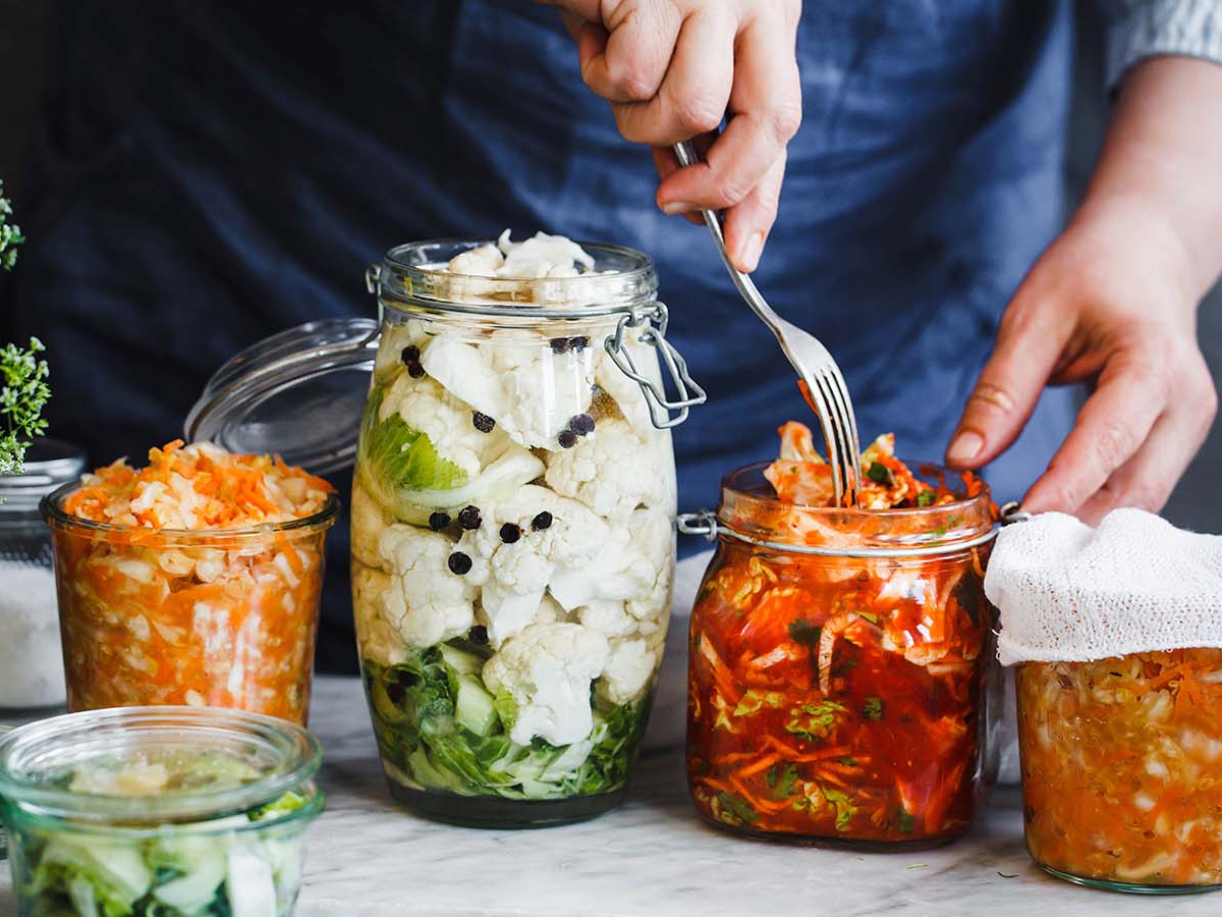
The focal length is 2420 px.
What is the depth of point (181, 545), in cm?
79.5
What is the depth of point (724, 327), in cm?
103.7
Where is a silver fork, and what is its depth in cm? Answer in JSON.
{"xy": [803, 363], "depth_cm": 82.6}
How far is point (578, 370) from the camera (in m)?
0.787
